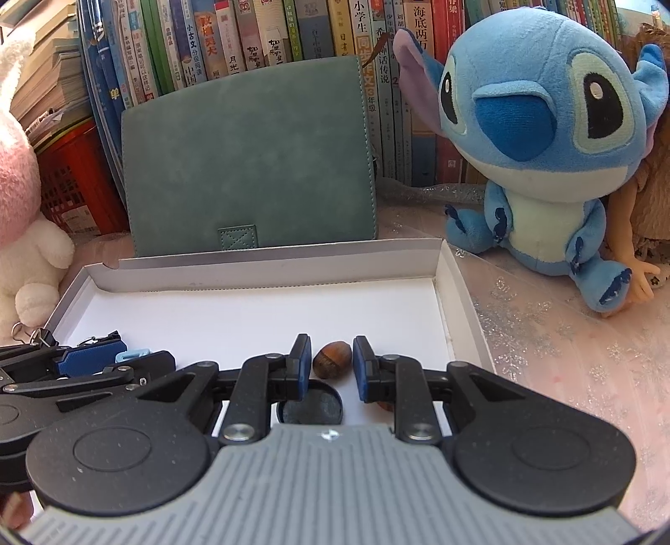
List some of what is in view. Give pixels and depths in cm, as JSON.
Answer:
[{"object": "brown hazelnut", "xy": [332, 359], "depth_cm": 15.6}, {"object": "blue plush", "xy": [544, 154], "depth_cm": 12.5}, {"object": "black round lid", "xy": [310, 406], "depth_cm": 14.6}]

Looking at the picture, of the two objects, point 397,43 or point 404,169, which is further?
point 404,169

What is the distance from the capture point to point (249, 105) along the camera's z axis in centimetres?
20.6

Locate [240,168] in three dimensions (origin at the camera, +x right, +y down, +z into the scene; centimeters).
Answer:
(-6.8, -7.3, 21.8)

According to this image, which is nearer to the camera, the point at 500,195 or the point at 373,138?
the point at 500,195

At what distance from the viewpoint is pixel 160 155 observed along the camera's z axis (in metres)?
0.218

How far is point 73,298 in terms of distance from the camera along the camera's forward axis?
0.658 ft

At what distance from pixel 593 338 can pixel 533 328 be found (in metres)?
0.051

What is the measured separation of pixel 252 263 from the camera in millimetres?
205

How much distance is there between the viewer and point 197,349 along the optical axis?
0.599 ft

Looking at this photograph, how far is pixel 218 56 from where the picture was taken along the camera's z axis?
0.725 ft

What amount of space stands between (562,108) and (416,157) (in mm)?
179

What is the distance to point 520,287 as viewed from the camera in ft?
0.635

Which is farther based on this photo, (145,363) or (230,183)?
(230,183)

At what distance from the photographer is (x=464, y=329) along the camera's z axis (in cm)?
15.2

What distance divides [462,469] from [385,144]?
0.907ft

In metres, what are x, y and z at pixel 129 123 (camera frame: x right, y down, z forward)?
(-0.180, -0.127, 0.213)

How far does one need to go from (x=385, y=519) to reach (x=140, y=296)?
252 mm
